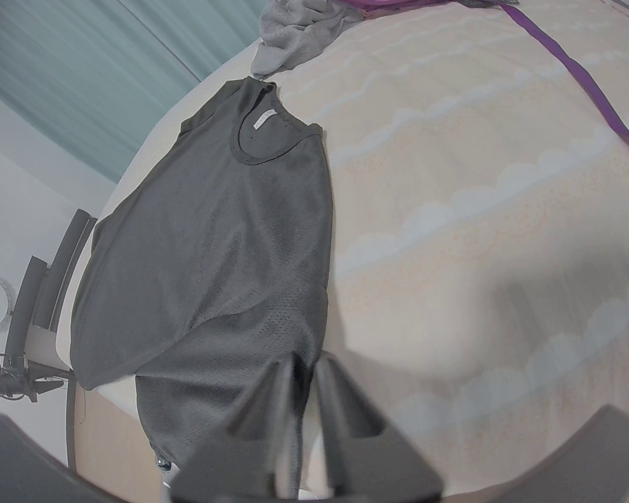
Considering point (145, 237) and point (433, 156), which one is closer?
point (433, 156)

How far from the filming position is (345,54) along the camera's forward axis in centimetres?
22.4

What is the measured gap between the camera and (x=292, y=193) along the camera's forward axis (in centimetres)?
17.3

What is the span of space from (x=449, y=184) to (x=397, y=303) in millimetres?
66

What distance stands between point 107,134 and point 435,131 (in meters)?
2.54

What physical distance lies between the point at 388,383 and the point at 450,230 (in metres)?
0.07

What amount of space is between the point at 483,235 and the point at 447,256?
0.76 inches

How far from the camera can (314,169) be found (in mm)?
156

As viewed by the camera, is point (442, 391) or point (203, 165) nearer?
point (442, 391)

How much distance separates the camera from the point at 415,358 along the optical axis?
77 mm

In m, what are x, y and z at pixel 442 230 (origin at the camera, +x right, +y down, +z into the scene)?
(0.059, -0.009, 0.093)

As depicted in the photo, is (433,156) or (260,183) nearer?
(433,156)

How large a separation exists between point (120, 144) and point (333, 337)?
99.73 inches

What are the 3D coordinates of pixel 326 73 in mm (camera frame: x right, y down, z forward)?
(18, -216, 219)

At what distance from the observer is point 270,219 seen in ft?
0.56

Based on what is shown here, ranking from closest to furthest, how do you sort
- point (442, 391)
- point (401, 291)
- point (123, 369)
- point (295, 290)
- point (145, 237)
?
point (442, 391) < point (401, 291) < point (295, 290) < point (123, 369) < point (145, 237)

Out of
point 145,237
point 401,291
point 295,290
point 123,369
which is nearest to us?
point 401,291

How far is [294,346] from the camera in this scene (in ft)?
0.38

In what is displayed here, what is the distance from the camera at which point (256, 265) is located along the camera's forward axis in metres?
0.16

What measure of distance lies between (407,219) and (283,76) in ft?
1.04

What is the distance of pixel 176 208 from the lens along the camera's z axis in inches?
10.87

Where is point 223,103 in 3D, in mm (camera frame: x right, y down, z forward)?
(-155, -257, 314)

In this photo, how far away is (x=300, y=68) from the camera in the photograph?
0.872 ft
